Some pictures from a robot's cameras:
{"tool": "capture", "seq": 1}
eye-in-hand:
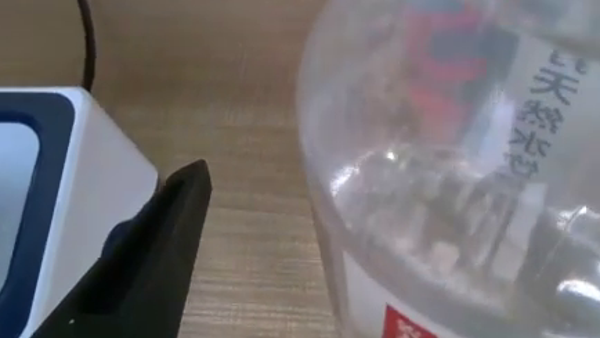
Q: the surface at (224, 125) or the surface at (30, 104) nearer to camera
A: Looking at the surface at (224, 125) and the surface at (30, 104), the camera sits closer to the surface at (30, 104).
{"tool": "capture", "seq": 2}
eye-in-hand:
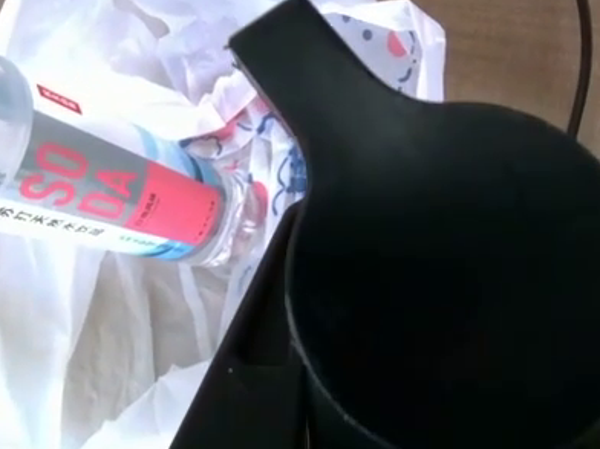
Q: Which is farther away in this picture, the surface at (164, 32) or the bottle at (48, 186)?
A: Between the surface at (164, 32) and the bottle at (48, 186), the more distant from the lens is the surface at (164, 32).
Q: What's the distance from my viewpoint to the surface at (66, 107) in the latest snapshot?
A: The estimated depth of the surface at (66, 107) in the latest snapshot from the camera is 185 mm.
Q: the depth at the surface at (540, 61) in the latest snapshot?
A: Looking through the camera, the surface at (540, 61) in the latest snapshot is about 247 mm away.
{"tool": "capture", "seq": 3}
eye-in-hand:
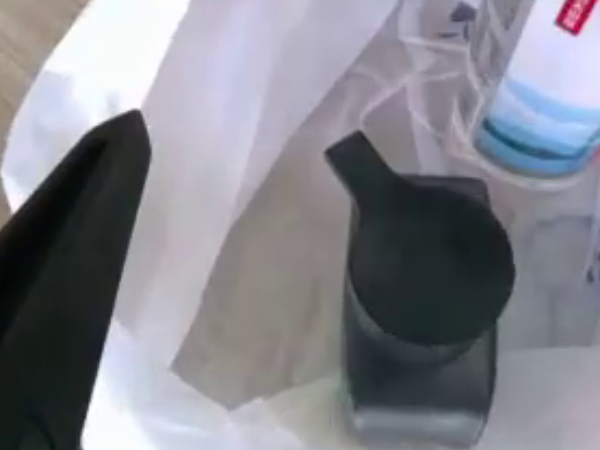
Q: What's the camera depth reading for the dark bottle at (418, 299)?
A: The distance between the lens and the dark bottle at (418, 299) is 137 mm.
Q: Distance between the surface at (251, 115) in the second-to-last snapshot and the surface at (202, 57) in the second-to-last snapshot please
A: The vector from the surface at (251, 115) in the second-to-last snapshot to the surface at (202, 57) in the second-to-last snapshot has a length of 42 mm.
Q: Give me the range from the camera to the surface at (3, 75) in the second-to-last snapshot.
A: The surface at (3, 75) in the second-to-last snapshot is at a depth of 168 mm.
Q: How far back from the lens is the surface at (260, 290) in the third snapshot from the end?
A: The surface at (260, 290) in the third snapshot from the end lies at roughly 197 mm from the camera.
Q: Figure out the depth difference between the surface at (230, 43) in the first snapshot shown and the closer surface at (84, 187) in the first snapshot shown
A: From the camera, the surface at (230, 43) in the first snapshot shown is more distant than the surface at (84, 187) in the first snapshot shown by 122 mm.
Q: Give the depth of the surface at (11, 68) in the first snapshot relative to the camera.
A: Along the camera's viewing axis, the surface at (11, 68) in the first snapshot is 284 mm out.
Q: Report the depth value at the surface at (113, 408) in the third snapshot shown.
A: Seen from the camera, the surface at (113, 408) in the third snapshot shown lies at a depth of 199 mm.
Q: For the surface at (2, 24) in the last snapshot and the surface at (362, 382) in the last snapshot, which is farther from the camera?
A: Of the surface at (2, 24) in the last snapshot and the surface at (362, 382) in the last snapshot, the one with the larger depth is the surface at (2, 24) in the last snapshot.
